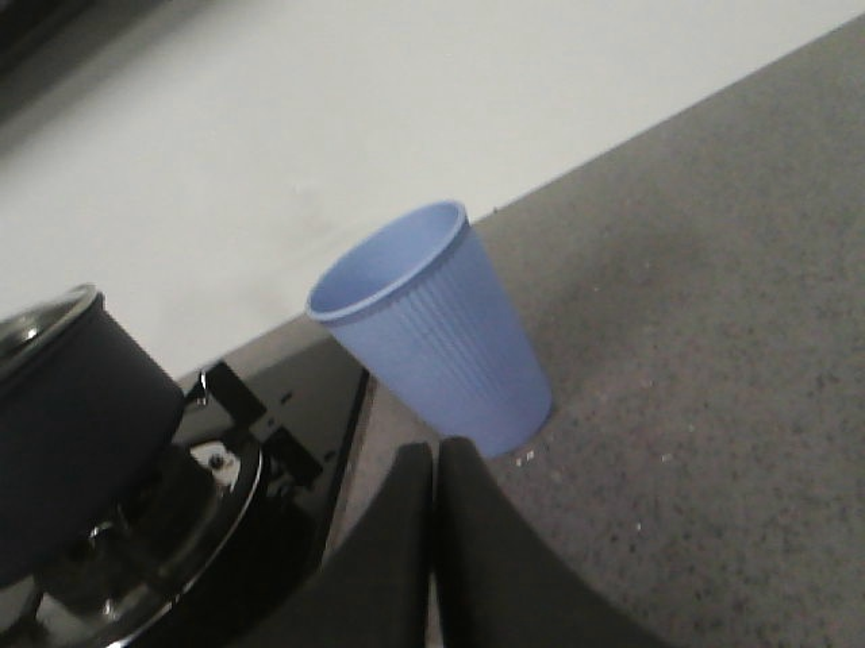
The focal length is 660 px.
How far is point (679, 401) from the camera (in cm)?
27.5
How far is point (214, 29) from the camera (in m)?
0.53
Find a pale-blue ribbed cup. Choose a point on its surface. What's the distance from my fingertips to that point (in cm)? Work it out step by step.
Where the fingertips would meet: pixel (441, 489), depth ≈ 11.7 cm
Pale-blue ribbed cup: pixel (412, 300), depth ≈ 25.5 cm
Forward = object depth - fingertip depth = 25.5 - 11.7 = 13.8 cm
Right of the fingertips ≈ -1.0 cm
Down from the fingertips ≈ -3.6 cm
Total distance = √(forward² + right² + down²) = √(13.8² + (-1.0)² + (-3.6)²) = 14.3 cm
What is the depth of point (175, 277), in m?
0.63
